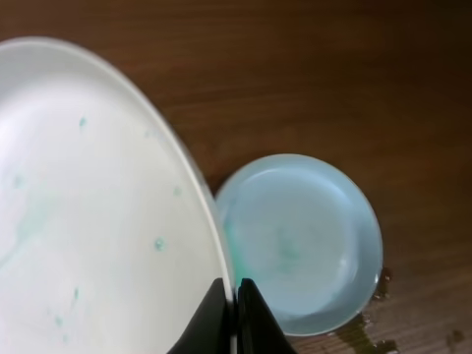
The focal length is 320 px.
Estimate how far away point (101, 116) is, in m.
0.104
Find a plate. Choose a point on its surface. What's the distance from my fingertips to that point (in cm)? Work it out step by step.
Where the fingertips would meet: pixel (232, 292), depth ≈ 9.5 cm
Plate: pixel (302, 231), depth ≈ 34.5 cm
Ahead = object depth − fingertip depth = 34.5 − 9.5 = 25.0 cm
Right of the fingertips ≈ 7.5 cm
Down from the fingertips ≈ 2.6 cm
Total distance = √(ahead² + right² + down²) = √(25.0² + 7.5² + 2.6²) = 26.2 cm
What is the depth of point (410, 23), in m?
0.489
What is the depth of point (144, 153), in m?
0.098
